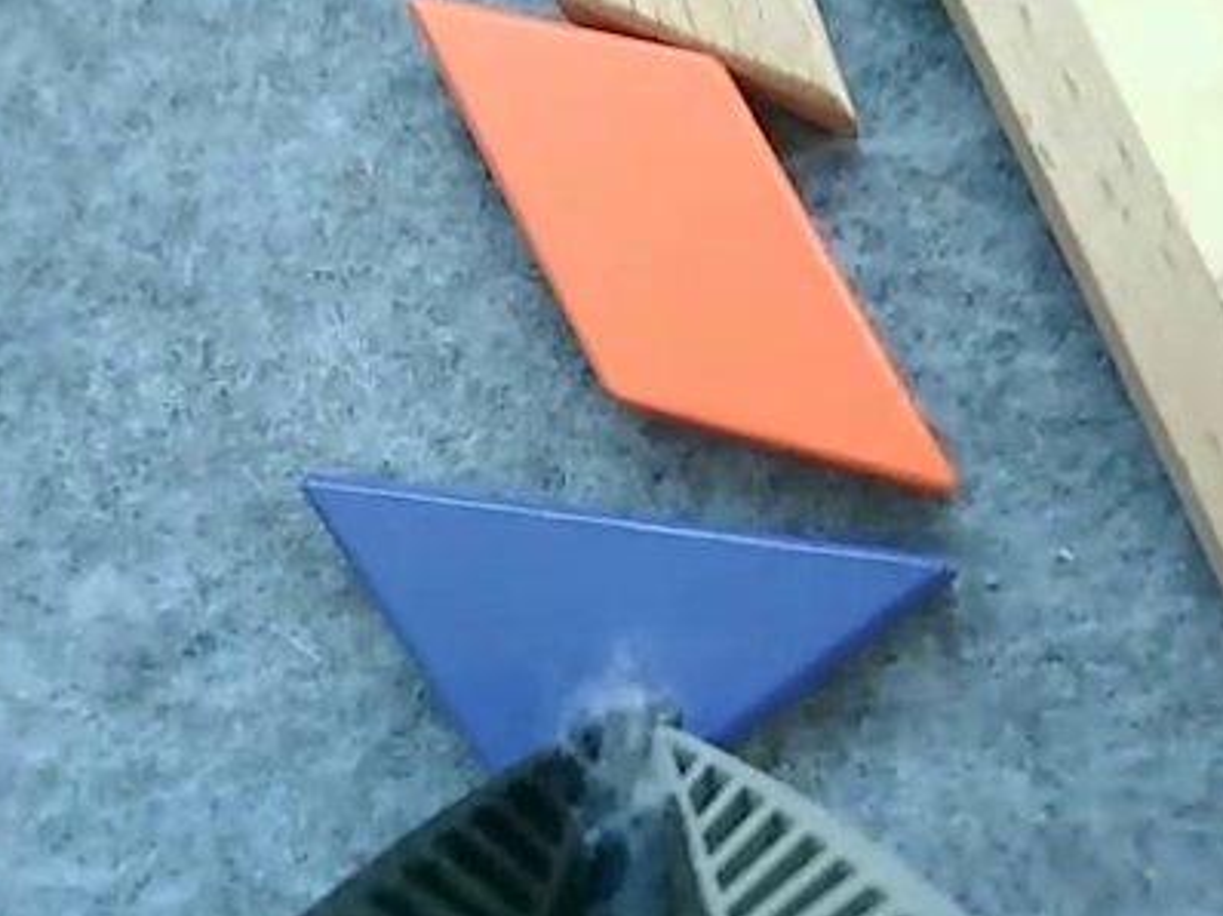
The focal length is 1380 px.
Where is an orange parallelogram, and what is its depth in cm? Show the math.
Pixel: (705, 296)
Edge pixels: (565, 312), (787, 185)
Apparent span = sqrt((787 - 565)^2 + (312 - 185)^2) = 256 px
Real span ≈ 2.5 cm
Depth = focal length * real span / apparent span = 1380 * 2.5 / 256 = 13.5 cm
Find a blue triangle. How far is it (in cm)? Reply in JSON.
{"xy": [533, 613], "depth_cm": 13.4}
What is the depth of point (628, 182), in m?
0.14
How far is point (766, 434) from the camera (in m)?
0.13
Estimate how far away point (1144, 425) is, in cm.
13.5
